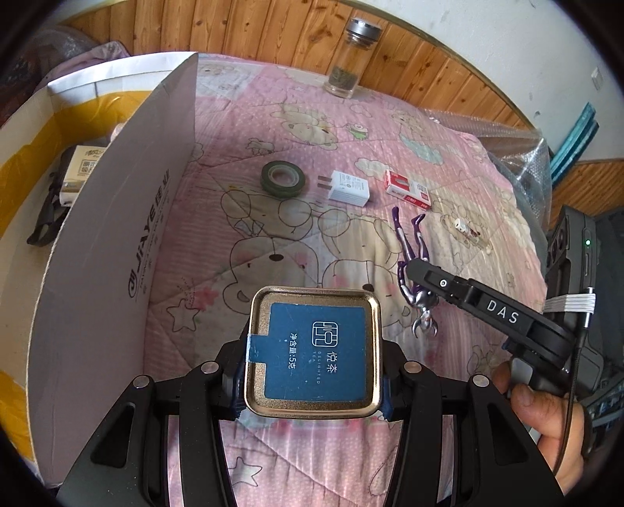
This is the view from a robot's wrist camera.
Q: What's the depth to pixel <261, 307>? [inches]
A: 3.5 inches
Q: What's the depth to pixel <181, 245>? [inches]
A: 7.3 inches
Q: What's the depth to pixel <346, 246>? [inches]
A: 9.2 inches
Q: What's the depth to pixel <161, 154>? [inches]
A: 5.5 inches
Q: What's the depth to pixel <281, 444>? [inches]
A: 5.3 inches
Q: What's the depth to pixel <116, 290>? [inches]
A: 3.8 inches
